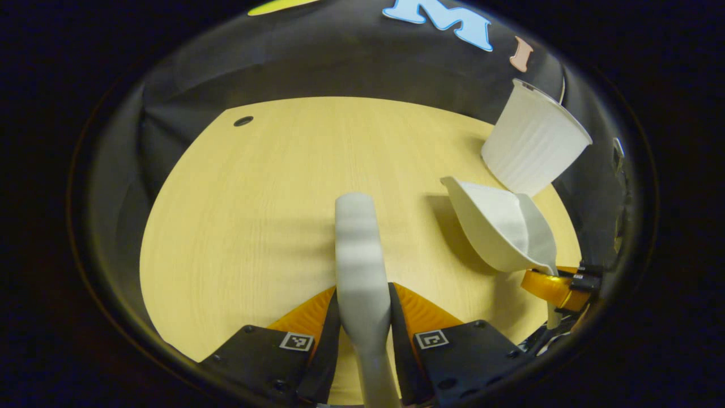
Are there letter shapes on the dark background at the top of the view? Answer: Yes, there are.
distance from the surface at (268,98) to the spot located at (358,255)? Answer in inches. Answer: 21.6
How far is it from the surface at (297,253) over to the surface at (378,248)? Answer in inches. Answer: 4.8
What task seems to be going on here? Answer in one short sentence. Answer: Two grippers seem to be cleaning up a table with a scoop and a handheld tool.
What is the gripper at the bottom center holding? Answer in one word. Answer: Handle
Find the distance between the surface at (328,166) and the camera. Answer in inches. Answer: 11.0
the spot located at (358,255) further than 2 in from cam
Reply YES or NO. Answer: YES
